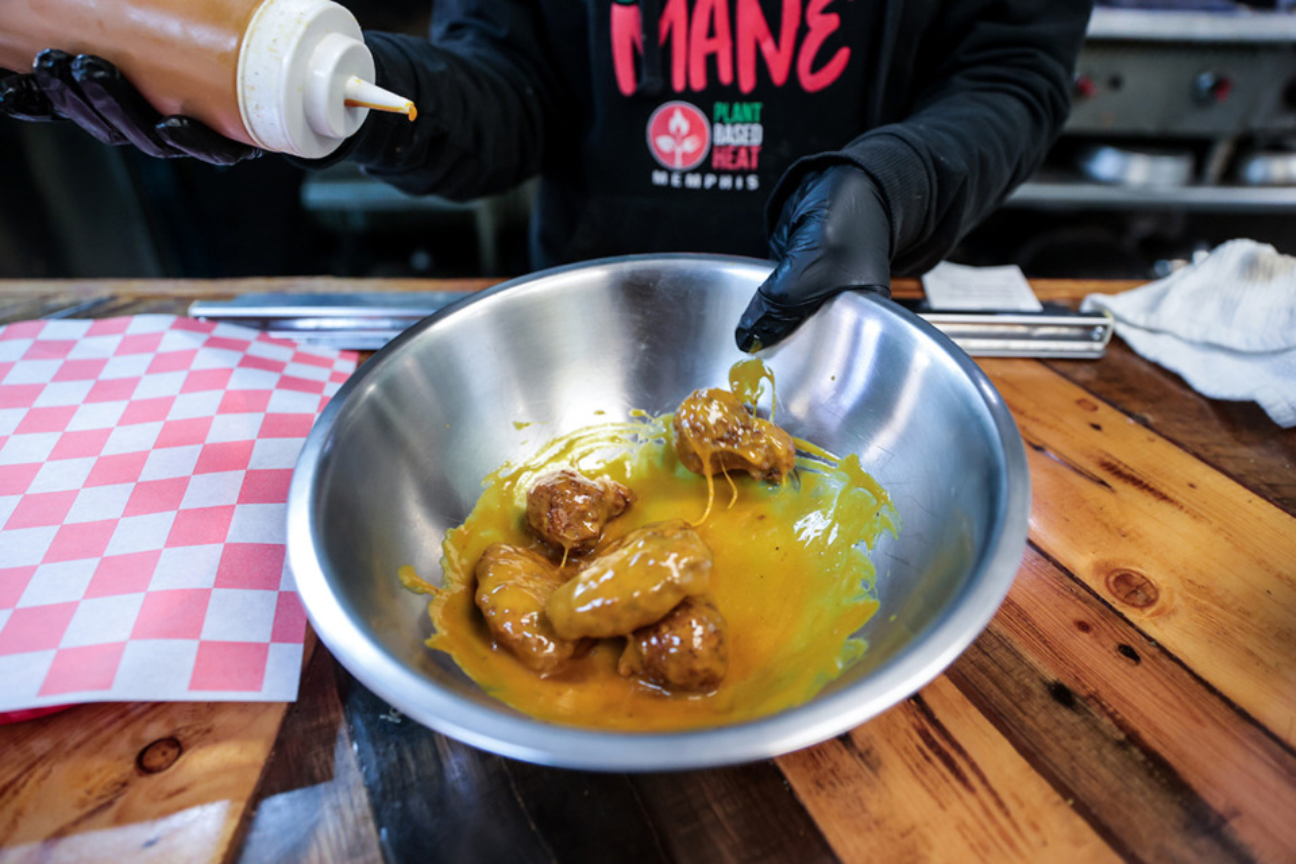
- lens-to-paper on counter at <979, 289> distance: 24.2 in
